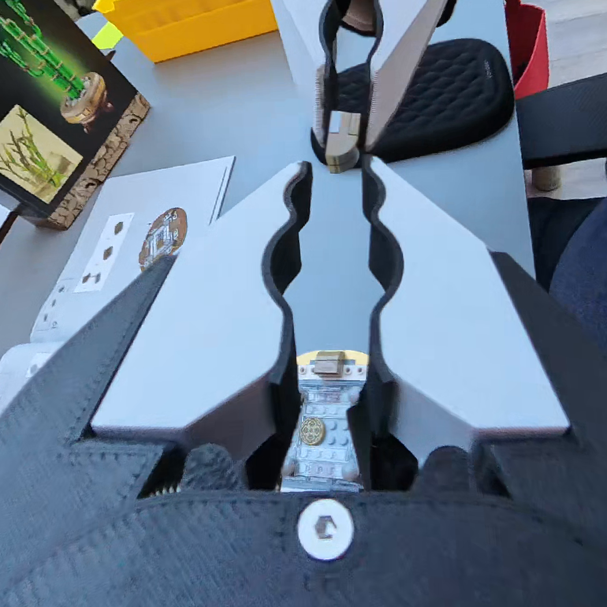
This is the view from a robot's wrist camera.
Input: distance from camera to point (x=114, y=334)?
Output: Approximately 83 millimeters.
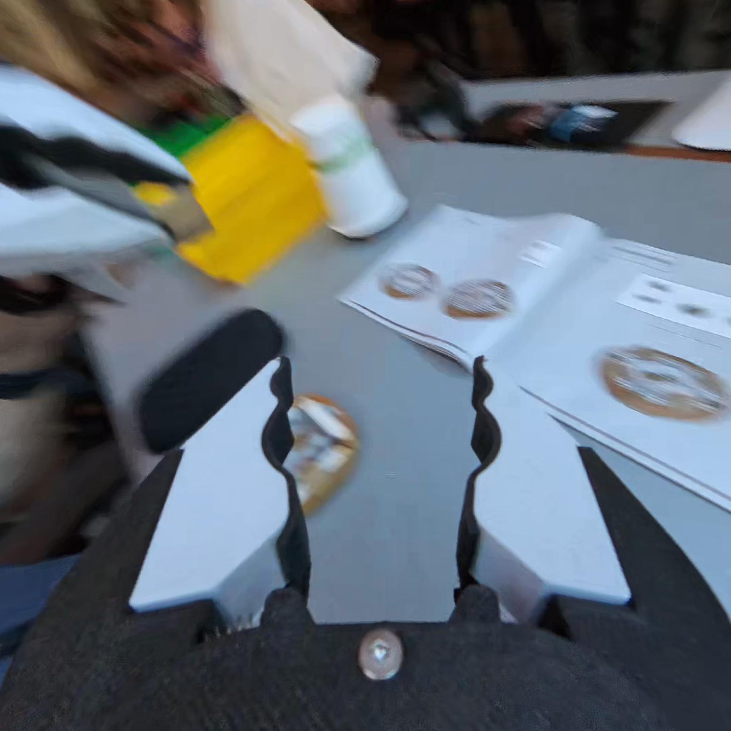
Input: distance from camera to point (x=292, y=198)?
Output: Approximately 522 millimeters.
